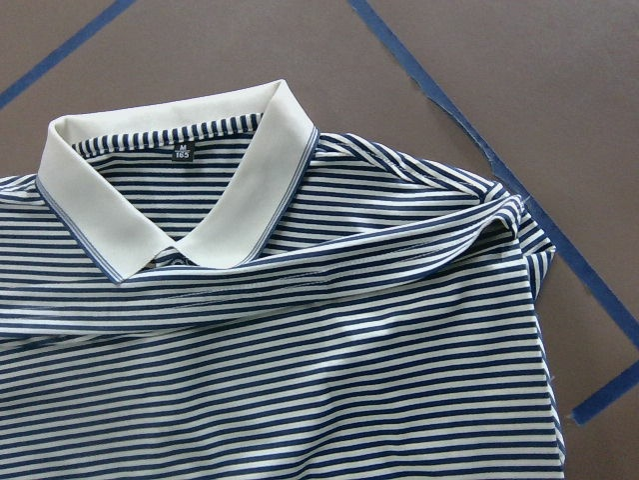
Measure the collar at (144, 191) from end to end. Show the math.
Physical size ≈ 16.4 cm
Edge pixels: (52, 207), (304, 165)
Size in pixels = √((304 − 52)² + (207 − 165)²) = 255 px
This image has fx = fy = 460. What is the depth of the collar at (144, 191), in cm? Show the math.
Depth = focal length × physical size ÷ size in pixels = 460 × 16.4 ÷ 255 = 29.6 cm
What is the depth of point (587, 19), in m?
0.296
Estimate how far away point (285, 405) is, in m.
0.271
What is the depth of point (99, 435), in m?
0.283
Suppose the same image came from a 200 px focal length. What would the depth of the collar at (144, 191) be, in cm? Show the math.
Depth = focal length × physical size ÷ size in pixels = 200 × 16.4 ÷ 255 = 12.9 cm
